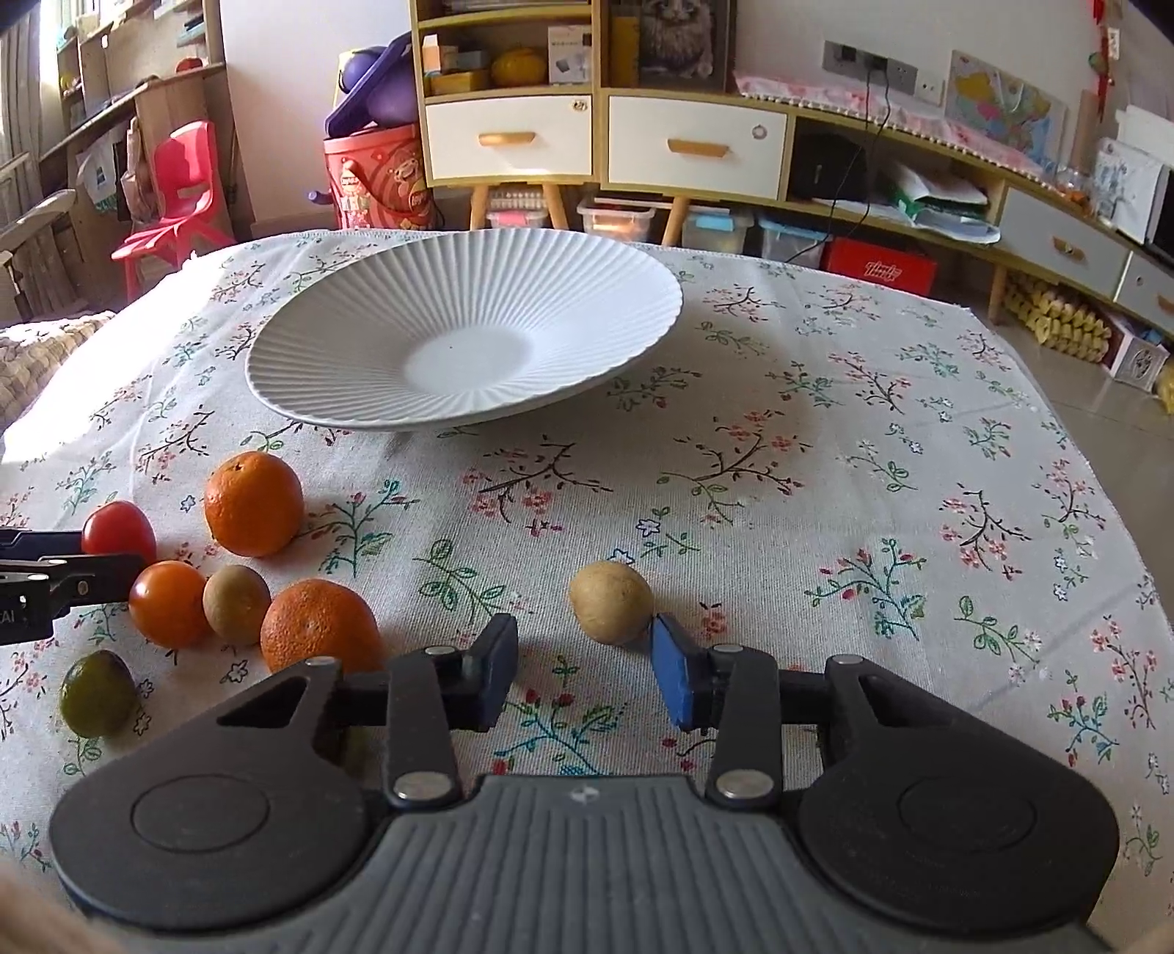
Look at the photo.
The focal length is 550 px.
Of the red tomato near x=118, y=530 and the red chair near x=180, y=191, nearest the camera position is the red tomato.
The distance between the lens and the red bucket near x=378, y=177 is 105 cm.
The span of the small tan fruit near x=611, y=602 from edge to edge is 2 cm.
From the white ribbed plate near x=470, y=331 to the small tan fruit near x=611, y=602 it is 20 cm.
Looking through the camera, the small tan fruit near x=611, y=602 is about 15 cm away.
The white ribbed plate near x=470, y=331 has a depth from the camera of 29 cm.
